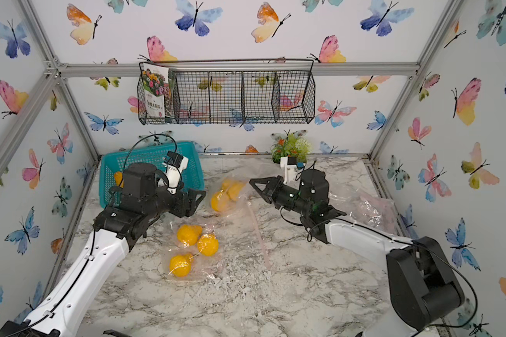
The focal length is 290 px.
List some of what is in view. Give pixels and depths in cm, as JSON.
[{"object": "seed packet in basket", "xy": [155, 85], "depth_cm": 90.8}]
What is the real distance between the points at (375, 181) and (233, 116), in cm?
62.9
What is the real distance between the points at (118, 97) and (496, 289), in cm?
121.6
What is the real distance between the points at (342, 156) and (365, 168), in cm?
10.3
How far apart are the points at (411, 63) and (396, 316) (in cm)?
82.7
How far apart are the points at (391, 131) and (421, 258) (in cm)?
76.0
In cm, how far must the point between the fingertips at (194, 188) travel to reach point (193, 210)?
9.0
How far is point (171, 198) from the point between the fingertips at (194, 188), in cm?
11.2
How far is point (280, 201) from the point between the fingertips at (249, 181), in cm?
12.0
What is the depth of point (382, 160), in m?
1.22
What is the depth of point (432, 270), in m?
0.51
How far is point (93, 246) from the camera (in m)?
0.50
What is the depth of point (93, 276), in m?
0.46
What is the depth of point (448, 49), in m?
0.87
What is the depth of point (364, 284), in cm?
89.4
